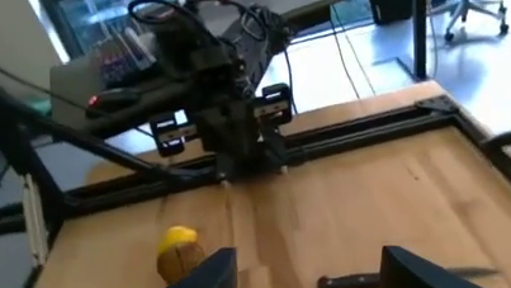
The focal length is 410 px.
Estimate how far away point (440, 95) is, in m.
0.777
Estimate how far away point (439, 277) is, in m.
0.085
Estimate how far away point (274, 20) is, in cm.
78.9
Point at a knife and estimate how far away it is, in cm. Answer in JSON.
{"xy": [365, 281], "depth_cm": 49.7}
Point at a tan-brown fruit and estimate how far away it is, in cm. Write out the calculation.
Position in the image: (183, 255)
Opposite edges: (158, 272), (201, 247)
Size in the image = sqrt((201 - 158)**2 + (272 - 247)**2) = 50 px
Actual size ~ 6.5 cm
Distance from the camera = focal length * actual size / size in the image = 410 * 6.5 / 50 = 53.3 cm
